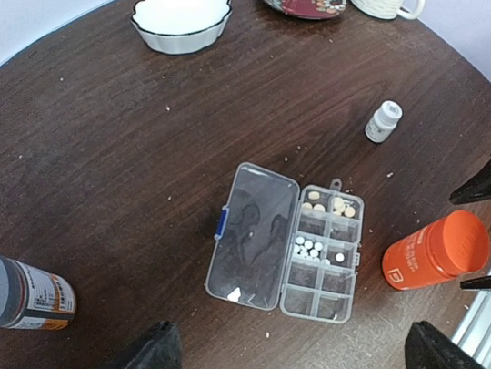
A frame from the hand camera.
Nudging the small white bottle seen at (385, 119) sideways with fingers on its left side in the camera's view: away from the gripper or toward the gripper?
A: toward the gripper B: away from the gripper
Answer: B
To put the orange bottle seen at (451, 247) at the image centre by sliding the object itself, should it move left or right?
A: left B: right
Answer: A
